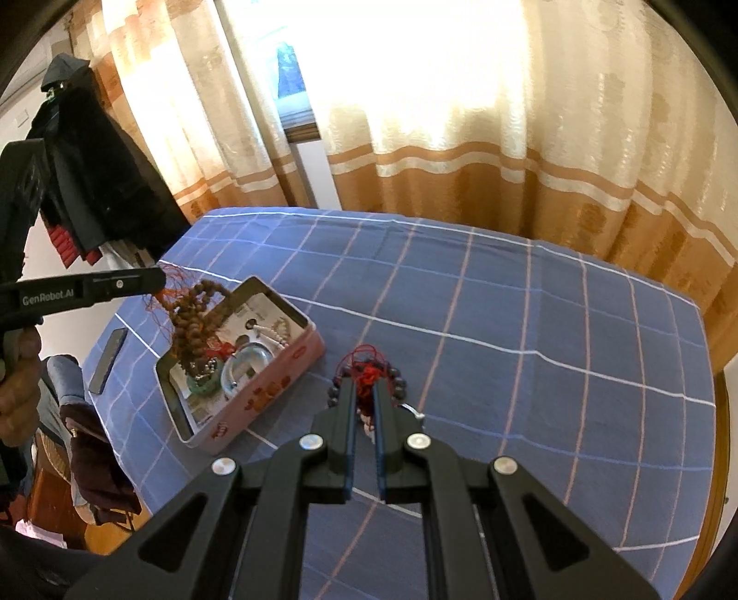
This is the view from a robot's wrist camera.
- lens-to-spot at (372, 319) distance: 338mm.
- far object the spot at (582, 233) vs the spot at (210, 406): The spot at (582, 233).
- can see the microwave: No.
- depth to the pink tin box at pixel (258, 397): 277mm.
